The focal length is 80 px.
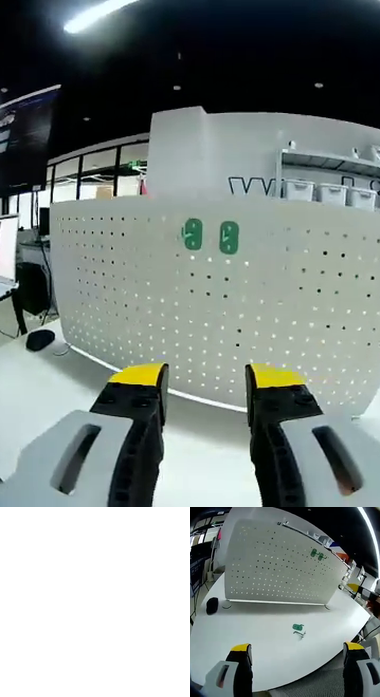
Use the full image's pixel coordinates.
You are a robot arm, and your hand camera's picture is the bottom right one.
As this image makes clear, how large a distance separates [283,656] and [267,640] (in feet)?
0.257

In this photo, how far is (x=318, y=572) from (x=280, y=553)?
23.9 cm

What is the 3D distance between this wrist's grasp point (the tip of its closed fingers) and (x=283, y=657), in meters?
0.165

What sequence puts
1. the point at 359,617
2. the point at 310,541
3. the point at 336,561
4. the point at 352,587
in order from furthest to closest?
the point at 359,617
the point at 336,561
the point at 310,541
the point at 352,587

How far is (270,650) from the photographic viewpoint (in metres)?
0.240

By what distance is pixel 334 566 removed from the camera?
425 millimetres

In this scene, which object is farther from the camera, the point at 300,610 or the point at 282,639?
the point at 300,610

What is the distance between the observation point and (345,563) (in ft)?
9.778

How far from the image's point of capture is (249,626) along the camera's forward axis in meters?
0.291

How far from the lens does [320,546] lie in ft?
1.047

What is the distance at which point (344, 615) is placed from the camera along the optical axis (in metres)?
0.613

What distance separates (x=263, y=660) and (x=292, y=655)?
100mm

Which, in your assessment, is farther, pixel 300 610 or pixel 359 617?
pixel 359 617

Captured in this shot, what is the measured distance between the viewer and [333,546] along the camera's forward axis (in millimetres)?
2779

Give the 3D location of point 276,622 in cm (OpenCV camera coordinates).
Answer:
(-3.9, 8.5, 35.2)

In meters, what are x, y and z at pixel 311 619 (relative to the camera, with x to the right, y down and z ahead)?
(0.146, 0.095, 0.439)

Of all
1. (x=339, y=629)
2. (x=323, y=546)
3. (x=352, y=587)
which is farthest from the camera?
(x=323, y=546)

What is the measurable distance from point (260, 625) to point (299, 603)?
0.971 ft

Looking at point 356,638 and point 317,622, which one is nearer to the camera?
point 317,622

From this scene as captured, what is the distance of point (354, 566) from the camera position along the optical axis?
10.488 ft

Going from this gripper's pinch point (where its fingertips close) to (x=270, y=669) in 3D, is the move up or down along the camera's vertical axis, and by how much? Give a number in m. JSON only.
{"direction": "down", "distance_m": 0.138}

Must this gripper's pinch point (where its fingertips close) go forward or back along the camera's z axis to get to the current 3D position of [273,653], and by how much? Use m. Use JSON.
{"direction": "forward", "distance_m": 0.110}

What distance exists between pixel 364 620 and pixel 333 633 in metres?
0.841

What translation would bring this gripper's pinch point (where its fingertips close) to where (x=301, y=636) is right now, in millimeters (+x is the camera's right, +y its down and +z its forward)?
(51, 86, 198)

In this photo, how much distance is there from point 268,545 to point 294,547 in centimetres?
11.3

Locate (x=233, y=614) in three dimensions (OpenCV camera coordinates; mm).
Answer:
(-220, 51, 305)

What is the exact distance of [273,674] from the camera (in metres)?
0.171
